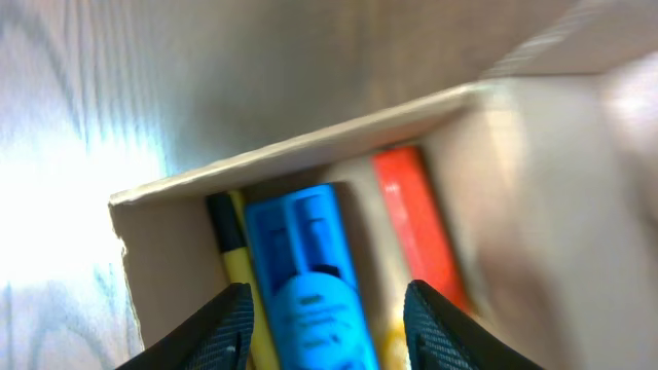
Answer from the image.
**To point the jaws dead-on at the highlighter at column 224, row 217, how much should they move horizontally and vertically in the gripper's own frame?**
58 mm left / 25 mm down

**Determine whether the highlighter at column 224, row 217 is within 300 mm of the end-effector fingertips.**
yes

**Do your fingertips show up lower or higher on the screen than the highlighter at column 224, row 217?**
lower

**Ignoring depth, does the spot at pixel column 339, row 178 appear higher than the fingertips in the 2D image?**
yes

